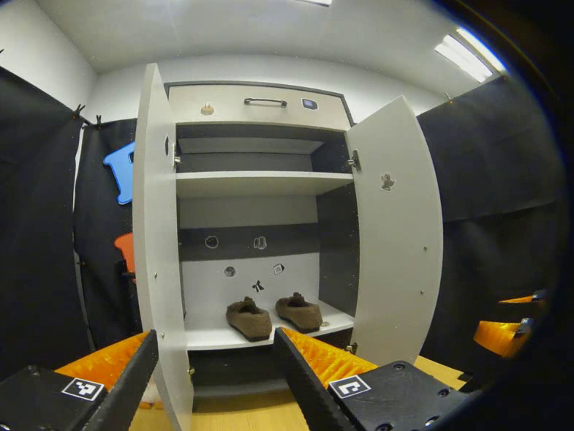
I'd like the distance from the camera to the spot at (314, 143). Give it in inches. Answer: 29.8 inches or so.
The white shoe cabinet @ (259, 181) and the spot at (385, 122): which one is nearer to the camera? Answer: The closer one is the spot at (385, 122).
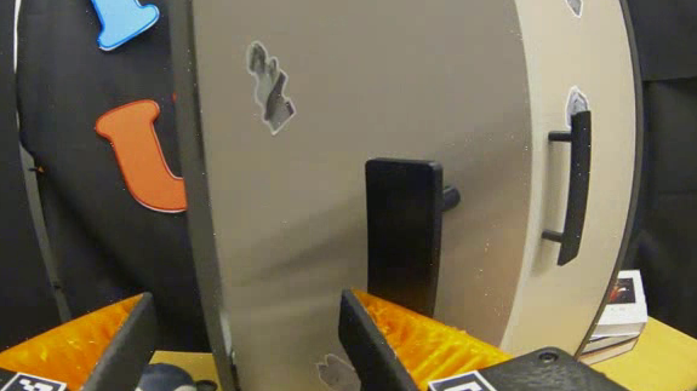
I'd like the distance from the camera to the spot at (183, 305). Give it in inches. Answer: 34.3 inches or so.
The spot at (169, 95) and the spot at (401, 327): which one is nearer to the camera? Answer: The closer one is the spot at (401, 327).
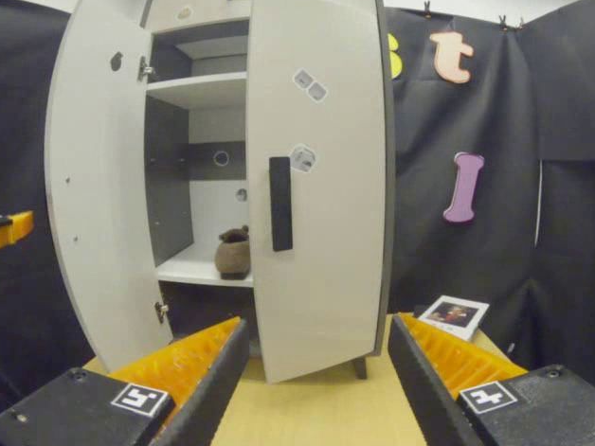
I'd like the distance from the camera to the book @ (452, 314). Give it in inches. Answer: 30.7 inches or so.
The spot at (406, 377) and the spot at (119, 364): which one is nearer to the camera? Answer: The closer one is the spot at (406, 377).
